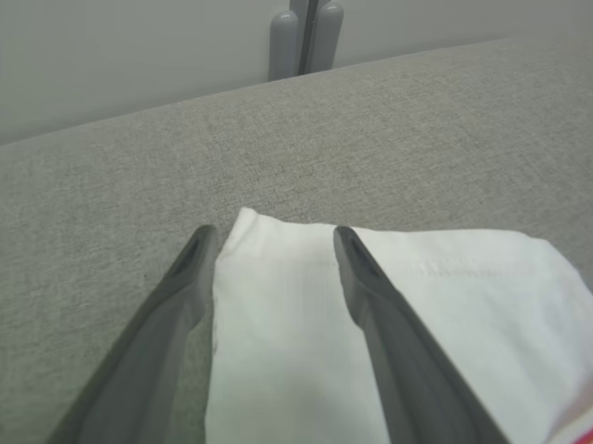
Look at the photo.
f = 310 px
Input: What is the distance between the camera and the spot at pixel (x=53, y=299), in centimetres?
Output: The spot at pixel (x=53, y=299) sits about 11.1 centimetres away.
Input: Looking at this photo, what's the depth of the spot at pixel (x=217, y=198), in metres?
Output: About 0.133 metres from the camera.
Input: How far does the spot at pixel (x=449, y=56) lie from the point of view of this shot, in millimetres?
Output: Looks like 198 millimetres.
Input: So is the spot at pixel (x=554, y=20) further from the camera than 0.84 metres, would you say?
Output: No
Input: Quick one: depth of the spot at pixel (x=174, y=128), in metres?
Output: Maybe 0.155 metres.
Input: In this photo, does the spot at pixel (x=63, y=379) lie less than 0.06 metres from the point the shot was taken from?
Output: No
